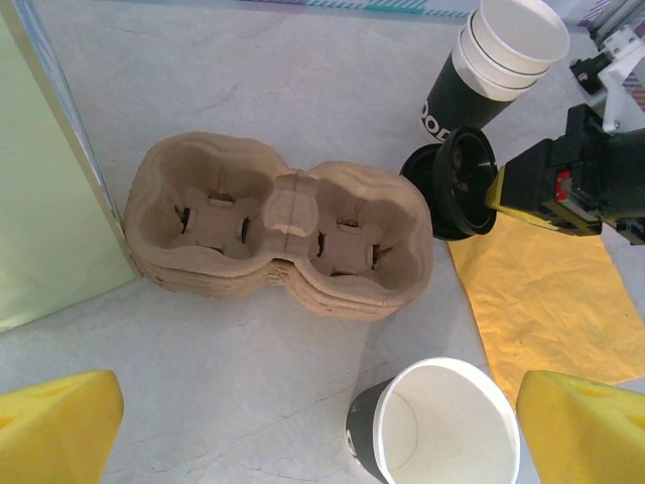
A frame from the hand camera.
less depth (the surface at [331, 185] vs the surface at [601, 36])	The surface at [331, 185].
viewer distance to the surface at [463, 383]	0.25 m.
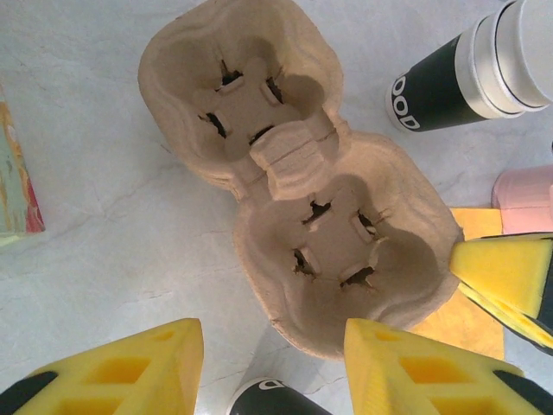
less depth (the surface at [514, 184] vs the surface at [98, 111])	The surface at [98, 111].
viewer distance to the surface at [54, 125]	0.24 m.
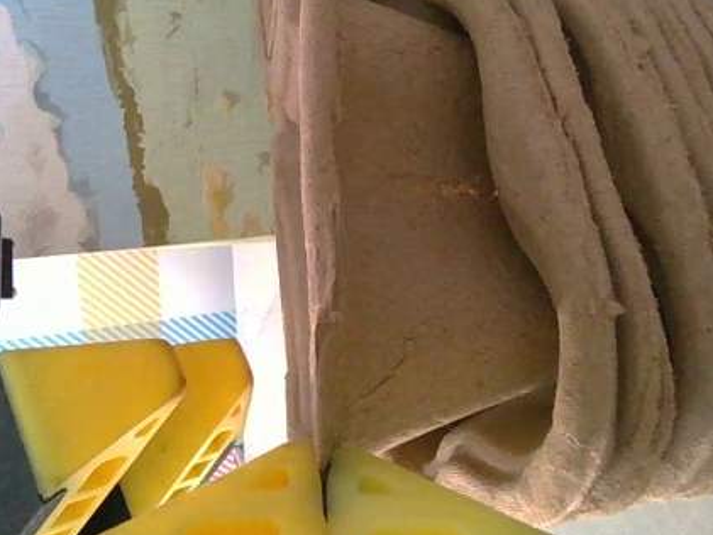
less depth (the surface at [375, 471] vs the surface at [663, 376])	The surface at [375, 471].
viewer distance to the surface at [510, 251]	0.12 m.
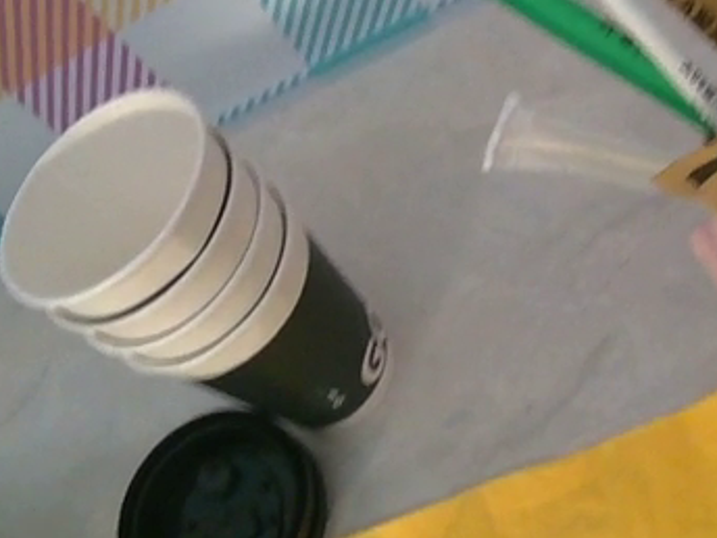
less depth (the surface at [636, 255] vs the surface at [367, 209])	The surface at [636, 255].
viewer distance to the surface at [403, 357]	0.39 m.
